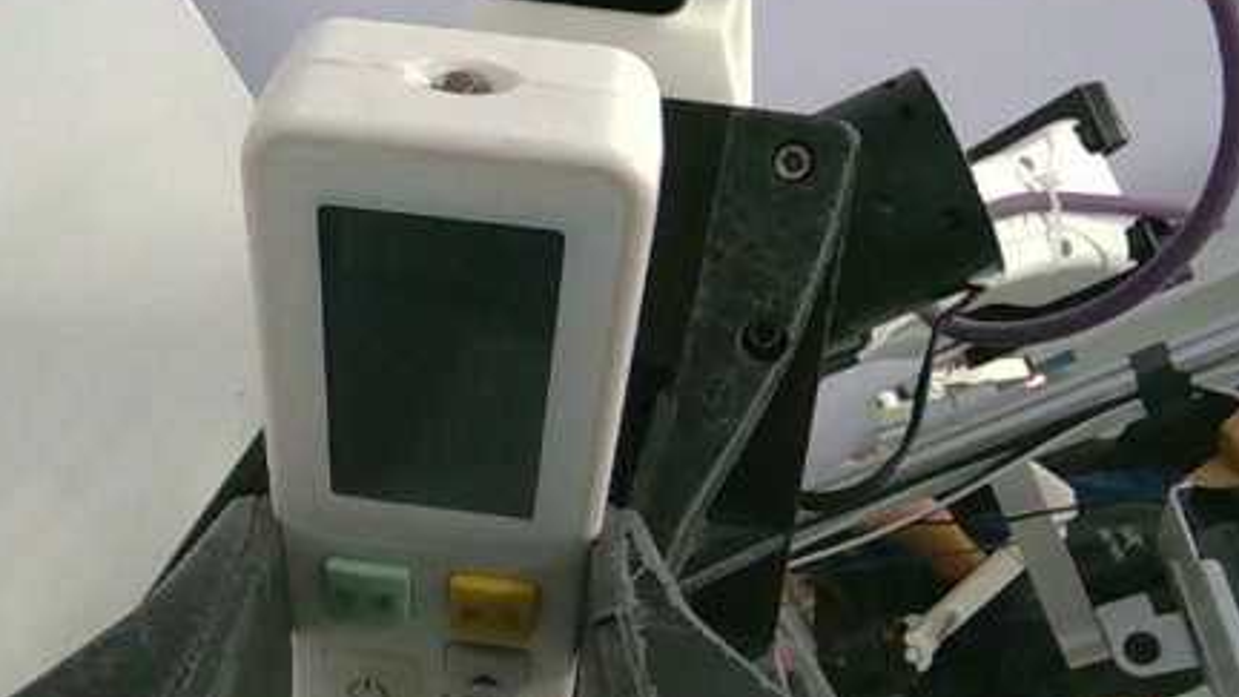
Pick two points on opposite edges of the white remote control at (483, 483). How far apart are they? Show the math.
Physical size ≈ 3.3 cm
Edges: (269, 451), (603, 502)
Size in pixels = √((603 - 269)² + (502 - 451)²) = 338 px
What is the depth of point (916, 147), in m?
0.290
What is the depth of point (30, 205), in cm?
52.0
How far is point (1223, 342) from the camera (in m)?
0.764
